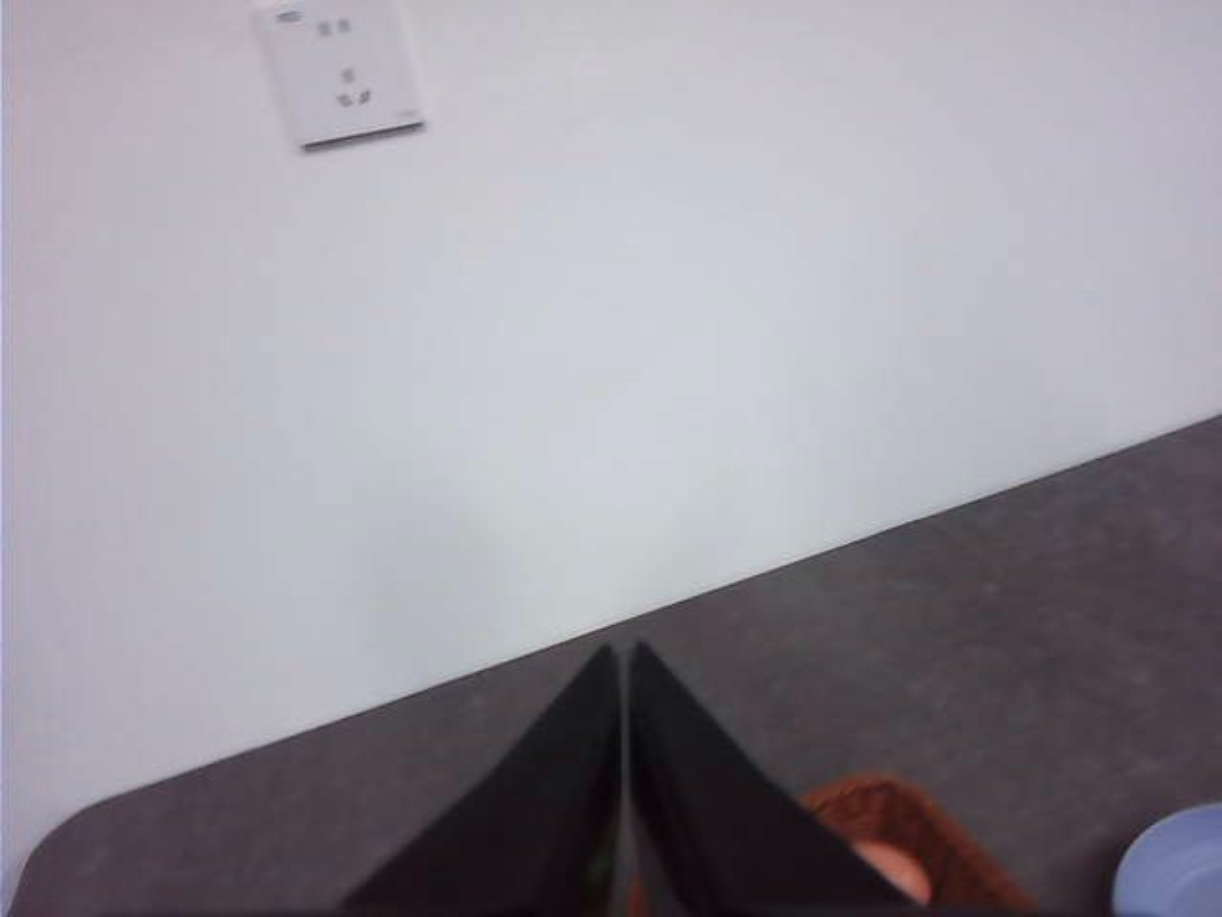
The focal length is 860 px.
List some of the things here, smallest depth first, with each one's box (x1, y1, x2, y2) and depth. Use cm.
- brown basket: [626, 772, 1033, 917]; 55.2 cm
- white wall socket: [256, 0, 424, 147]; 61.7 cm

